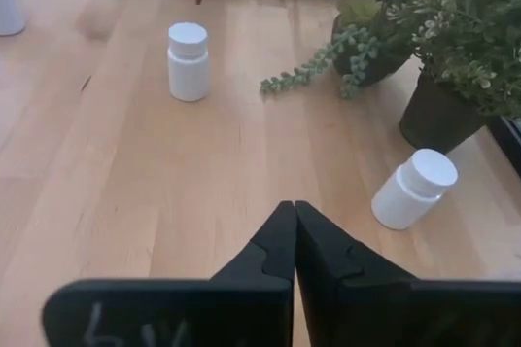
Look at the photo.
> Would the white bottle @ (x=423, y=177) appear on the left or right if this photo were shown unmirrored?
right
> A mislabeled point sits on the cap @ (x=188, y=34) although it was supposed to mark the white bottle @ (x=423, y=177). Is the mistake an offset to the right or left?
left
